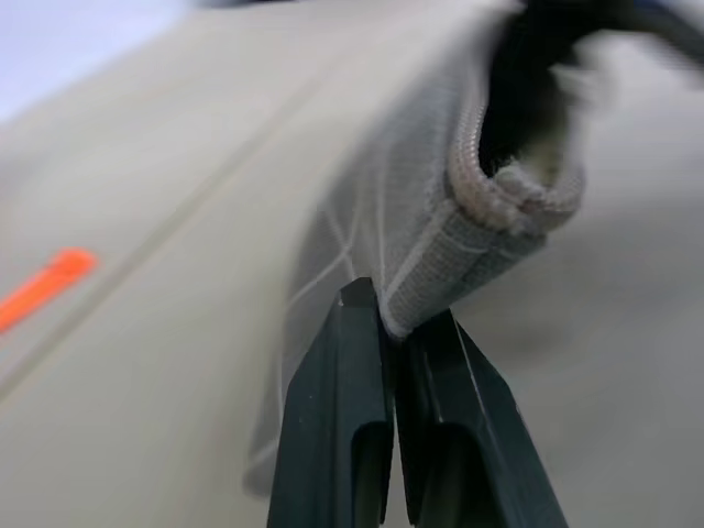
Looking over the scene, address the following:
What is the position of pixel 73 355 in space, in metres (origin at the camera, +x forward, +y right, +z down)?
(0.227, -0.146, 0.047)

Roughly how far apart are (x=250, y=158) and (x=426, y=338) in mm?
309

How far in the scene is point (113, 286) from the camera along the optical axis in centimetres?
26.3

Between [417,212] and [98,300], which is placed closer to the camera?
[417,212]

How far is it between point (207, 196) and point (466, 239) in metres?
0.292

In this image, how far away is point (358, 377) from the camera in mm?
62

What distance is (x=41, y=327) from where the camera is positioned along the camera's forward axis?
25.0 cm

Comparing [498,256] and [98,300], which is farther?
[98,300]

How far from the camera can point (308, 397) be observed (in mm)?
62

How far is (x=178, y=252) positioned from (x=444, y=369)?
24.2 centimetres

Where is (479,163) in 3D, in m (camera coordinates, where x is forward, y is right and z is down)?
(0.062, 0.018, -0.015)

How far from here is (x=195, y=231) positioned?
0.286 metres

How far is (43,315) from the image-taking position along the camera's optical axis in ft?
0.846

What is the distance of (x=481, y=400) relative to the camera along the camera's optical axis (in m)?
0.062

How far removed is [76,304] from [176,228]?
3.02 inches

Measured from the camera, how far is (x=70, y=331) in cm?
24.2

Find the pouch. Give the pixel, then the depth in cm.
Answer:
[485, 209], 5.6 cm
